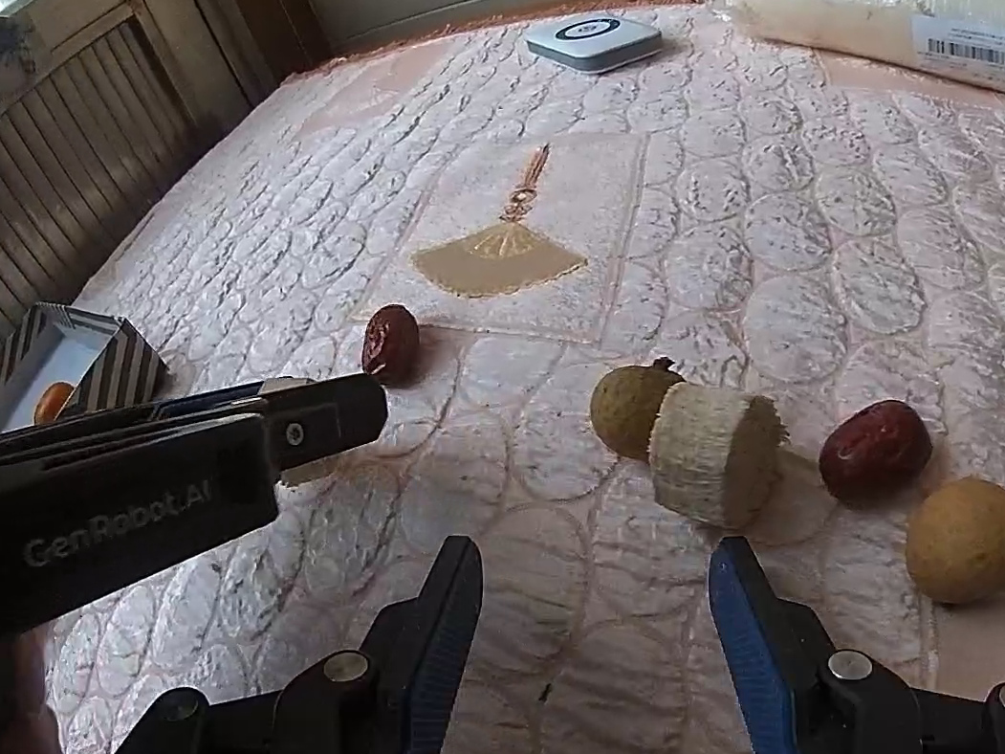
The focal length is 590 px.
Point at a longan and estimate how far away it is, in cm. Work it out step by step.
Position in the image: (621, 411)
Endpoints: (608, 448), (647, 364)
Size in the image = √((647 − 608)² + (448 − 364)²) = 93 px
Physical size ≈ 2.3 cm
Depth = focal length × physical size / size in the image = 590 × 2.3 / 93 = 14.6 cm
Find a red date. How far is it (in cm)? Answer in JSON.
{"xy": [876, 450], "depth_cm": 12.0}
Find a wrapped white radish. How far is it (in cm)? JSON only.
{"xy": [946, 32], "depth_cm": 20.6}
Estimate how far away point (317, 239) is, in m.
0.26
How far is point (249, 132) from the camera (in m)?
0.45
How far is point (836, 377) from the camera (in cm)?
15.1
